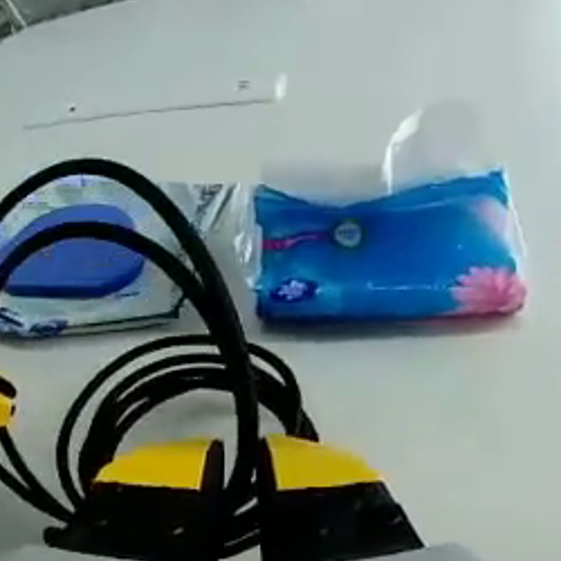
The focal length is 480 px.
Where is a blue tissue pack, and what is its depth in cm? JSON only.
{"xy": [429, 250], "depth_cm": 21.9}
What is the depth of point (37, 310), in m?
0.275
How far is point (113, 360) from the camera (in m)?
0.244
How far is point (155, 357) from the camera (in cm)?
24.2
